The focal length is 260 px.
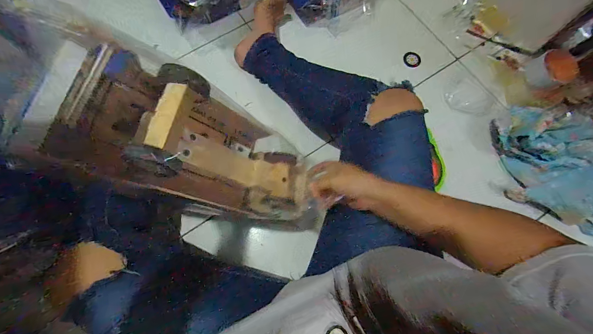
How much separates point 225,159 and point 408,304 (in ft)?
0.949

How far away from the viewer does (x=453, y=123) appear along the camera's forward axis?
62.6cm

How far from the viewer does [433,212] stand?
0.322 m

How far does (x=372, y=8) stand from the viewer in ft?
2.254

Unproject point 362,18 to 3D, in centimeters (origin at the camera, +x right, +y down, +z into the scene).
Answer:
(16.7, -37.7, 66.6)

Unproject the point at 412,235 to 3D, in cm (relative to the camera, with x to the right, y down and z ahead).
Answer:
(14.8, 8.8, 33.3)

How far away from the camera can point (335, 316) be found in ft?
0.630

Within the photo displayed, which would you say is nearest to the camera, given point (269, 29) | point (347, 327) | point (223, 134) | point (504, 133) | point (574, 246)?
point (347, 327)

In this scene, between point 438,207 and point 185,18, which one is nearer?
point 438,207

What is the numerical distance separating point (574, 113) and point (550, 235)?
1.853 feet

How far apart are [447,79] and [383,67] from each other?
15.7 centimetres

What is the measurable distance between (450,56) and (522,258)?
0.586 metres

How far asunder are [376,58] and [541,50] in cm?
40.0

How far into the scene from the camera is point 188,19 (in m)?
0.636

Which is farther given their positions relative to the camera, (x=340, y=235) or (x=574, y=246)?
(x=340, y=235)

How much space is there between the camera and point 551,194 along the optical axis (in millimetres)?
568

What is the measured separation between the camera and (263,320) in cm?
21.2

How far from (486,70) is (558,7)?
166 mm

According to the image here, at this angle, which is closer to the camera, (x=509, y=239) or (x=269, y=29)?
(x=509, y=239)

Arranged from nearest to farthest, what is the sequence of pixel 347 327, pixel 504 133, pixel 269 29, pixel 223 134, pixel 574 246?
pixel 347 327
pixel 574 246
pixel 223 134
pixel 504 133
pixel 269 29

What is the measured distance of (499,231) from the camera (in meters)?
0.290

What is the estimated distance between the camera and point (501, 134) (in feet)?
1.913

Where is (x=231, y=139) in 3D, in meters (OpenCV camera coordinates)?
(-0.097, -0.040, 0.388)
